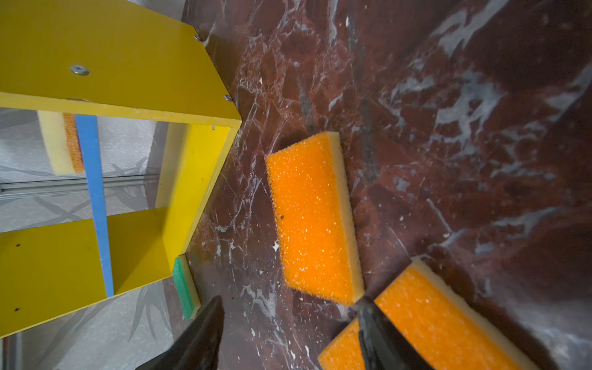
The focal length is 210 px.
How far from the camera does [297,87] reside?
0.605 ft

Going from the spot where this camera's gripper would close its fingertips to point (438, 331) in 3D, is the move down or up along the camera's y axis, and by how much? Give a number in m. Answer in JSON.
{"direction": "down", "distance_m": 0.019}

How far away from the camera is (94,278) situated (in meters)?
0.477

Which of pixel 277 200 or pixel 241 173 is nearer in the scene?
pixel 277 200

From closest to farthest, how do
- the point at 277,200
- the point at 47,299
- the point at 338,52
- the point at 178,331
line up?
the point at 338,52, the point at 277,200, the point at 47,299, the point at 178,331

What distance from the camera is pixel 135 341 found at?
682 millimetres

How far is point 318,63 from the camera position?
0.165 m

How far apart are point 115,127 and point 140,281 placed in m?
0.398

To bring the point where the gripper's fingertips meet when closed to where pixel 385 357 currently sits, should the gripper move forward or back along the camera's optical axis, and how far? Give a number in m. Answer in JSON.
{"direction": "back", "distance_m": 0.026}

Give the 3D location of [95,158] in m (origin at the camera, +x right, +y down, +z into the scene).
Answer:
(-0.182, -0.025, 0.196)

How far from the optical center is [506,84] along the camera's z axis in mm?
93

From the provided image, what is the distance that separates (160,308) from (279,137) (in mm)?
841

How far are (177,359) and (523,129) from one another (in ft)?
0.511

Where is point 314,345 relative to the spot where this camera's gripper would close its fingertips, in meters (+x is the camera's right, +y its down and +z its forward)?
(0.026, 0.093, 0.106)

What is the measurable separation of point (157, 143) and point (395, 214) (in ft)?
2.075

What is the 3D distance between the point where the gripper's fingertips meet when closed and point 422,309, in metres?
0.075

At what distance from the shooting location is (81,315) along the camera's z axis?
0.633 metres

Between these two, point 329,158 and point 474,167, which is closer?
point 474,167

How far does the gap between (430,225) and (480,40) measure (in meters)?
0.089

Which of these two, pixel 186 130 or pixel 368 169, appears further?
pixel 186 130

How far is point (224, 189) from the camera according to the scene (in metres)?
0.308

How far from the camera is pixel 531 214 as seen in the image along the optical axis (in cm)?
9.1

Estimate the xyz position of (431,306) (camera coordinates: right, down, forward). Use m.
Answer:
(0.074, 0.058, 0.107)

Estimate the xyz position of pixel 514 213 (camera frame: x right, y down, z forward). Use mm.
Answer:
(104, 11, 95)

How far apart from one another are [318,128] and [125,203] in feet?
2.980

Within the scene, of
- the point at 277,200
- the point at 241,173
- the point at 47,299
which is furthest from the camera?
the point at 47,299

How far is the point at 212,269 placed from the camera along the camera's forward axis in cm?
37.3
